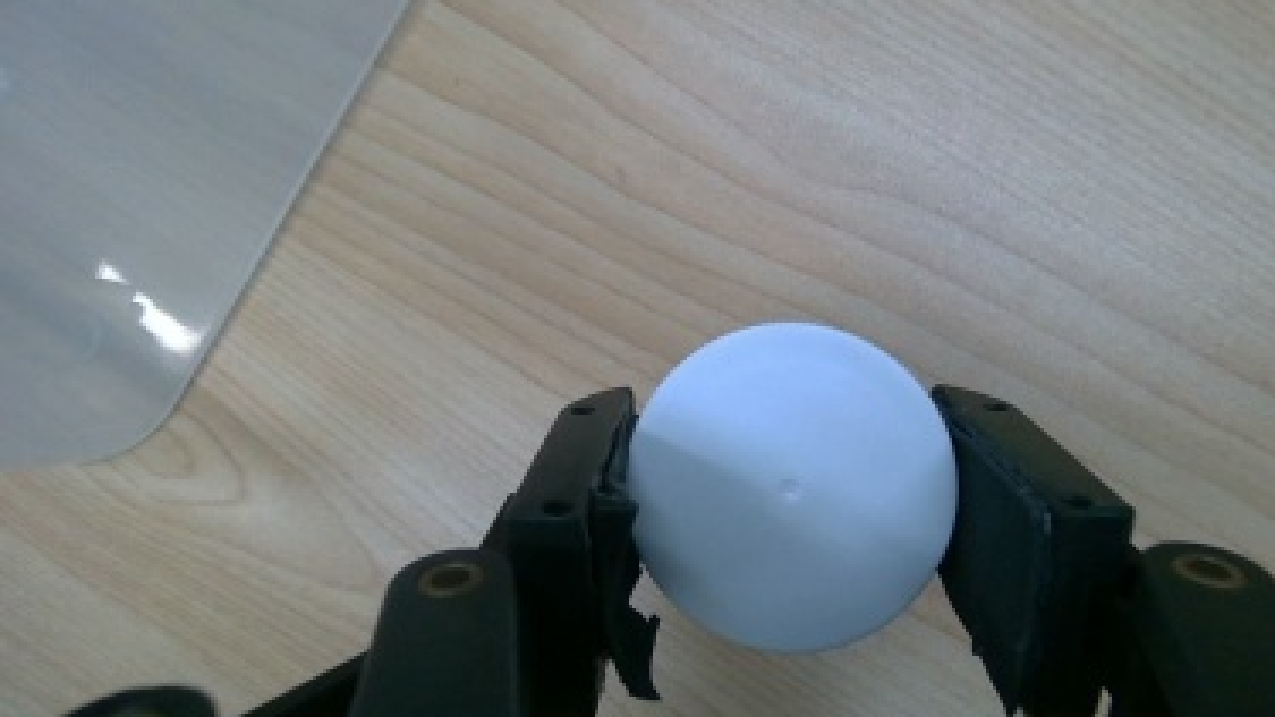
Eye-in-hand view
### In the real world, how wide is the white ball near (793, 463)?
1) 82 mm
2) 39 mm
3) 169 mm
2) 39 mm

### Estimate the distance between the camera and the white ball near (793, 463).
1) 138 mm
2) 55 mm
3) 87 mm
3) 87 mm

